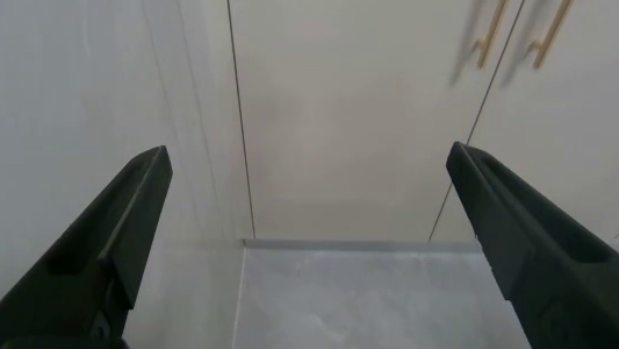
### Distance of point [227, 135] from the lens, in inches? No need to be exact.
about 25 inches

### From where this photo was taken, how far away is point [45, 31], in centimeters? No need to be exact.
about 18 centimeters

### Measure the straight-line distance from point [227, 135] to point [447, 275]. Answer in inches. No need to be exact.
about 25 inches

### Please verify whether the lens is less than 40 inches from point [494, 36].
yes

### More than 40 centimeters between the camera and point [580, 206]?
yes

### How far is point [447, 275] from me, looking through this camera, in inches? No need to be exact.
about 36 inches

